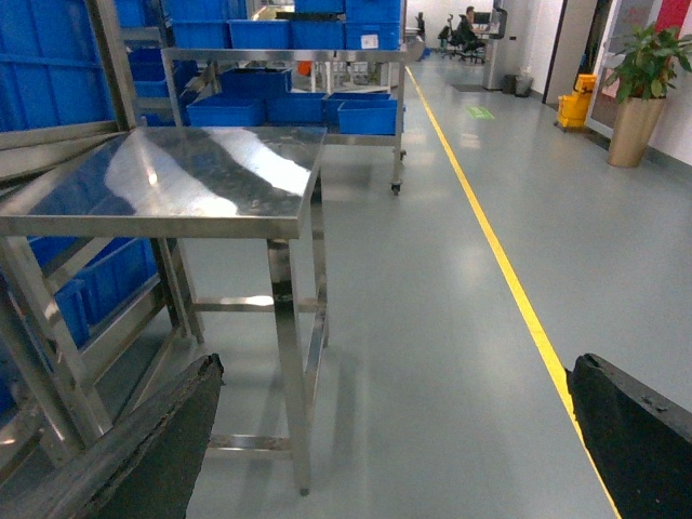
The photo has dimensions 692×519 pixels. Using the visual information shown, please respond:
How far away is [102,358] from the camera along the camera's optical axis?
1183mm

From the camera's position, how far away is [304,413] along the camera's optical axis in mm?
951

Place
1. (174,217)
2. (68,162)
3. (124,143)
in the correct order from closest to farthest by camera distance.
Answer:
(174,217) → (68,162) → (124,143)

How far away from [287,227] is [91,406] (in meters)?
0.660

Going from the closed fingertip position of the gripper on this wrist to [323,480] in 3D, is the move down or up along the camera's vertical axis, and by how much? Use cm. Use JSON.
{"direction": "down", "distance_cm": 53.6}

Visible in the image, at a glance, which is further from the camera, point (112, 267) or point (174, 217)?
point (112, 267)

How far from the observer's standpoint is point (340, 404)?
1.366 meters

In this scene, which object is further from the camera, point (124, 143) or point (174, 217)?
point (124, 143)

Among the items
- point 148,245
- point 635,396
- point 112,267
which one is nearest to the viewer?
point 635,396

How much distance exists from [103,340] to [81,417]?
0.925ft

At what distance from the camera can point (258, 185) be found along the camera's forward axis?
82.5 centimetres

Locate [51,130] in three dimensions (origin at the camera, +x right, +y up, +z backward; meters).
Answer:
(-0.679, 0.312, -0.971)

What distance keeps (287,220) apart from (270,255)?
77 mm

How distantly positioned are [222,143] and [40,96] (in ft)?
1.330

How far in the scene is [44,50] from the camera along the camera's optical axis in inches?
39.37

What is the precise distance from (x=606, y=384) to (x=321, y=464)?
47.90 inches

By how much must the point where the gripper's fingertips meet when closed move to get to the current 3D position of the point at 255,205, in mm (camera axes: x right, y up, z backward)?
(-175, 130, -636)

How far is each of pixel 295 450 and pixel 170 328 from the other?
903 millimetres

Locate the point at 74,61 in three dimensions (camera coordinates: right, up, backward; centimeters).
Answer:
(-69.9, 52.1, -108.2)

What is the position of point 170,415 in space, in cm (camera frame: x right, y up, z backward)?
(-3.2, -2.6, -7.6)

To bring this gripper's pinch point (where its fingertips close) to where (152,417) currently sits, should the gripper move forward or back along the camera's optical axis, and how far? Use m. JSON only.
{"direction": "back", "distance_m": 0.026}

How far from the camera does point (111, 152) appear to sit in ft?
3.328

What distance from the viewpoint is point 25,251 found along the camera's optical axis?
2.466 feet

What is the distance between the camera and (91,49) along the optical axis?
1146mm

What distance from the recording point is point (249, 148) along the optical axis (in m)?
1.051

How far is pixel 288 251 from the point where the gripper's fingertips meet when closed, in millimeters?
635
